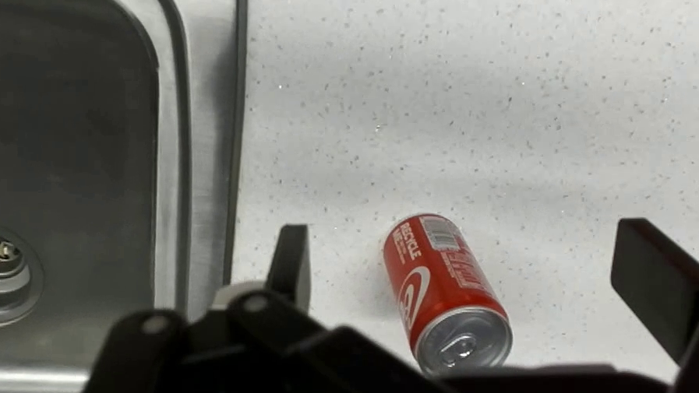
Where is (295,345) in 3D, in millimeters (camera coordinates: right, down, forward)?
(-9, 26, 98)

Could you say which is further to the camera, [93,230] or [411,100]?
[93,230]

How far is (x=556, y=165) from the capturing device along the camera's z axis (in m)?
0.387

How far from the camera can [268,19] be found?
1.047 ft

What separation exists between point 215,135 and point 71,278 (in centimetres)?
27.8

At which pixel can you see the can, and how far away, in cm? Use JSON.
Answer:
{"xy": [432, 271], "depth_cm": 33.3}

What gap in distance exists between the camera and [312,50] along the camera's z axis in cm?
33.1

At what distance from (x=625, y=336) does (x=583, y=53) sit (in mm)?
245

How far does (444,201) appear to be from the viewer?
38.9cm

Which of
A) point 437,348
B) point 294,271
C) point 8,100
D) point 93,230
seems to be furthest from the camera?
point 93,230

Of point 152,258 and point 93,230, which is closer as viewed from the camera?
point 152,258

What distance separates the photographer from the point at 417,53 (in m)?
0.340

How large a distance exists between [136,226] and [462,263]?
29.6 centimetres

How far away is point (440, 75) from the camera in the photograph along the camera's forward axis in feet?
1.143

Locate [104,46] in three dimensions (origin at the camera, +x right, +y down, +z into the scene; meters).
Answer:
(-0.183, -0.113, 0.427)

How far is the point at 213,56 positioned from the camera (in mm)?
312

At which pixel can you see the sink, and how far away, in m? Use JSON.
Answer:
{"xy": [46, 107], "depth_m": 0.449}

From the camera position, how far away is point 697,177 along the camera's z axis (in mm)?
406

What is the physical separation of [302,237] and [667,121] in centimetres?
33.2
